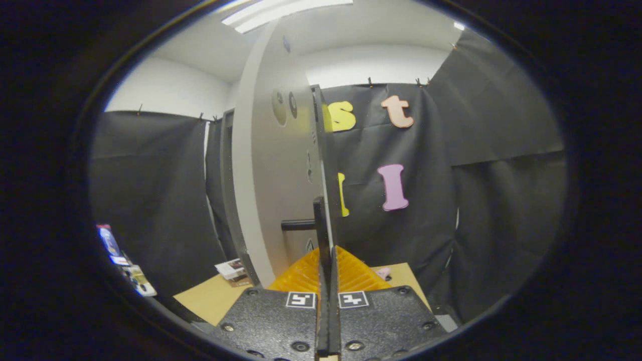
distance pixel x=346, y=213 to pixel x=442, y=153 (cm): 82.0
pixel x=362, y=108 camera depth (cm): 100.2
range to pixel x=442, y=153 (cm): 89.7
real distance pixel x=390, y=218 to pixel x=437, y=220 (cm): 34.7
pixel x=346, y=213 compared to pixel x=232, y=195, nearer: pixel x=232, y=195
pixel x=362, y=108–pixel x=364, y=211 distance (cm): 81.2
